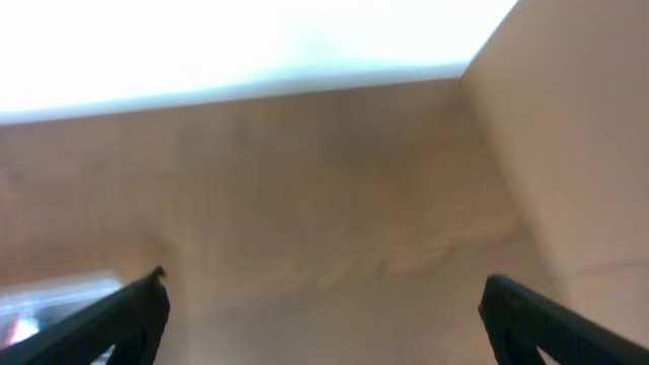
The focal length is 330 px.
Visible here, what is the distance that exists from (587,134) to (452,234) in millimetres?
230

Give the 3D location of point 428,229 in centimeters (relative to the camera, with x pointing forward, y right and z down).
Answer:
(52.3, 17.0, 7.7)

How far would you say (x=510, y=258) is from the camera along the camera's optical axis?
20.56 inches

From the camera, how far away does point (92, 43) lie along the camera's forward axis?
1.389 feet

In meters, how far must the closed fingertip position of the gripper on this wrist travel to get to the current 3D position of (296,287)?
0.394

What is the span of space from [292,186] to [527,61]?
0.422 m

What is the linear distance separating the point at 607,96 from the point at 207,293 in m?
0.589

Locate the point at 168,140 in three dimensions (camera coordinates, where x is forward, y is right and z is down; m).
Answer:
(0.526, -0.245, -0.065)

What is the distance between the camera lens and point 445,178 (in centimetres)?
55.8

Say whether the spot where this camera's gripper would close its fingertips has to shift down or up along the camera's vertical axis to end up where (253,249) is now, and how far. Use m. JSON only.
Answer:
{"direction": "down", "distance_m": 0.066}

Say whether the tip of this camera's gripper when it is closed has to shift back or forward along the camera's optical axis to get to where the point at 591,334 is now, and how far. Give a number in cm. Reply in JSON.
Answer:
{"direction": "back", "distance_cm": 3.4}

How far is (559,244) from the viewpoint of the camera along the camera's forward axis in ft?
1.706

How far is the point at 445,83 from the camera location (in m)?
0.632

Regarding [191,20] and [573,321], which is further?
[191,20]

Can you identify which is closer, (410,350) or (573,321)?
(573,321)

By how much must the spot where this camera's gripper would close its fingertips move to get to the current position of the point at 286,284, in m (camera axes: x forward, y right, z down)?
(0.375, -0.050, 0.113)

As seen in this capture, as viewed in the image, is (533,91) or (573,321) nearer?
(573,321)

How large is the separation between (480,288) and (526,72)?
1.147ft

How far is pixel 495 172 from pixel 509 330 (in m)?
0.562

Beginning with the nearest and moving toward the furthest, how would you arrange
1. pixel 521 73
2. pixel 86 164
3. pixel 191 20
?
pixel 191 20, pixel 86 164, pixel 521 73

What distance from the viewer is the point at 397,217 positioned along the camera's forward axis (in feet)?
1.721

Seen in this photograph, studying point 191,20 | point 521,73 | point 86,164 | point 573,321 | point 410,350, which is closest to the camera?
point 573,321

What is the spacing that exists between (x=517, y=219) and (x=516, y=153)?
11.5cm

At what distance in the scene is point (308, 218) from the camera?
19.97 inches

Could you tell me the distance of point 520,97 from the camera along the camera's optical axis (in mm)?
540

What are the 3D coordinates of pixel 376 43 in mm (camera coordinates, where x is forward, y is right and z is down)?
(543, 91, -228)

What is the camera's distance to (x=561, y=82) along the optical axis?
47.2 cm
